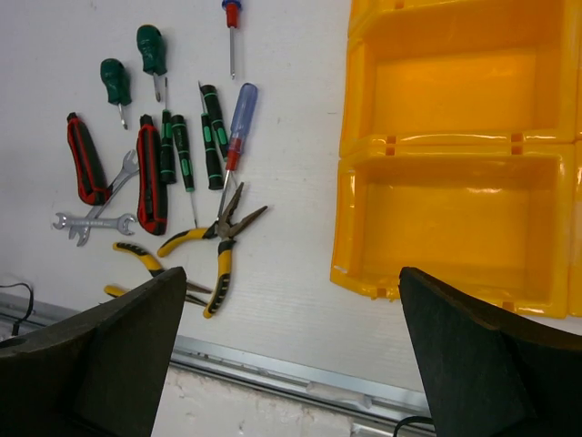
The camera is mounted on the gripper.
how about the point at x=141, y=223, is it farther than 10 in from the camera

Yep.

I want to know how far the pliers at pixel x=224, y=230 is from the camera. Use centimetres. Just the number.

41.6

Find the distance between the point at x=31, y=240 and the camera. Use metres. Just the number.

0.556

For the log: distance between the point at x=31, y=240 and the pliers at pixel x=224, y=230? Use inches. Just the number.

14.2

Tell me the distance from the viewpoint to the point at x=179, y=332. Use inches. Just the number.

17.3

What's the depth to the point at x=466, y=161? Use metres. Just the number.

0.266

